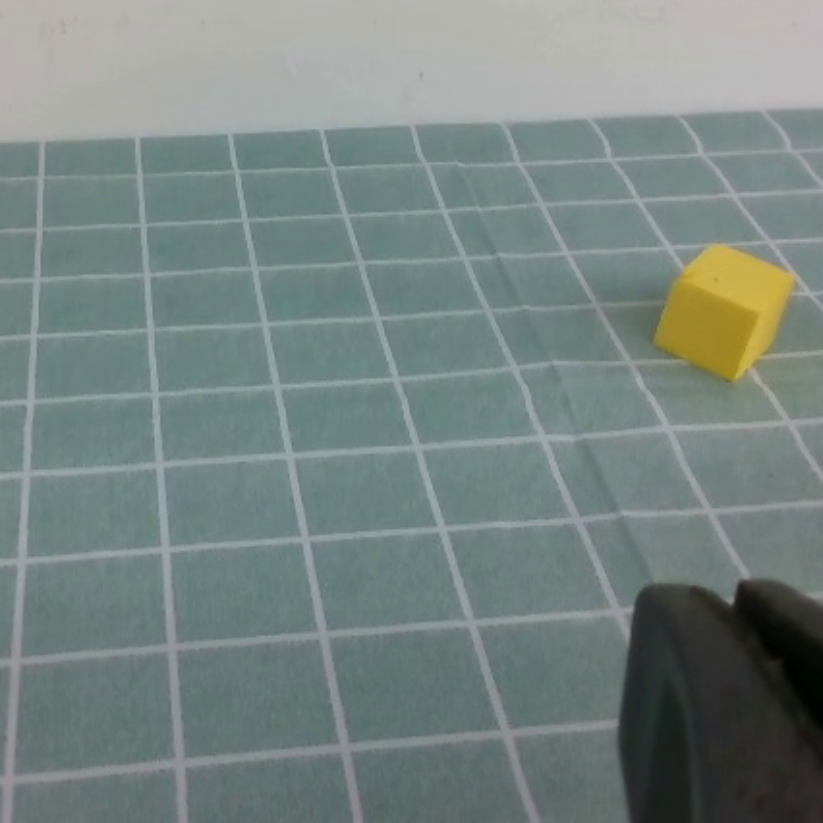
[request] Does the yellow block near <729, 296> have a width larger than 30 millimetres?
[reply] Yes
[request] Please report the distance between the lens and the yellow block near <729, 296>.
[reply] Looks like 460 millimetres.
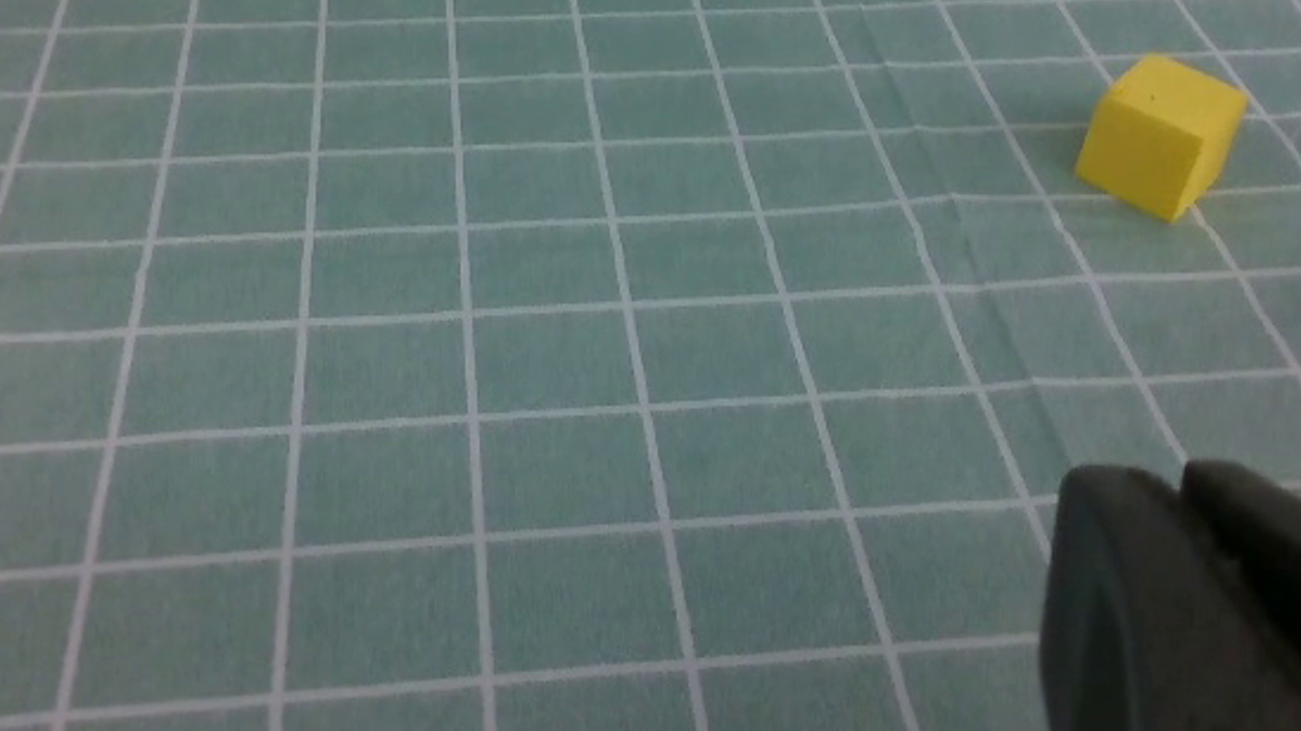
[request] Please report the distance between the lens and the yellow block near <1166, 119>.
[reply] Looks like 463 millimetres.
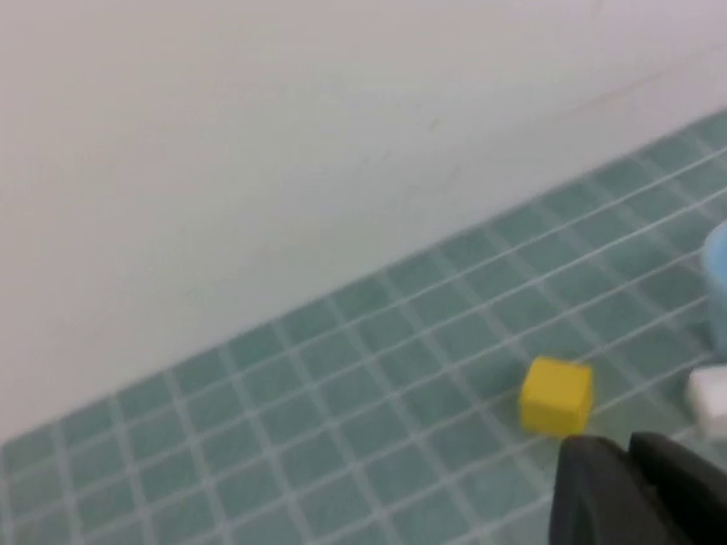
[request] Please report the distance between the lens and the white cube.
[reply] Looks like 460 millimetres.
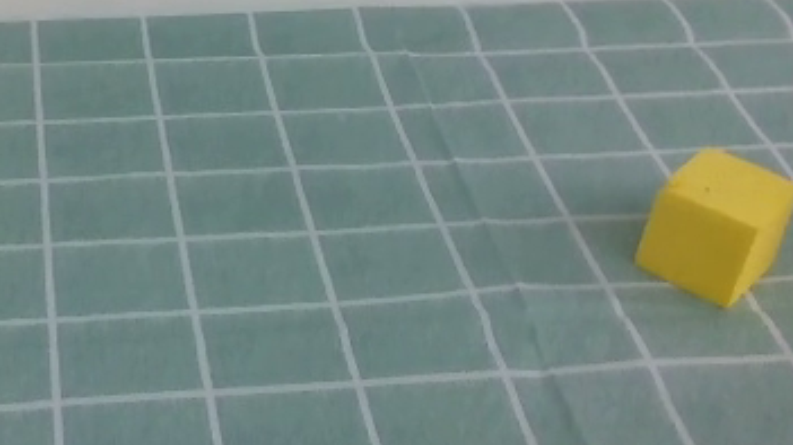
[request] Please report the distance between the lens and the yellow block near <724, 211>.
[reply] Looks like 461 millimetres.
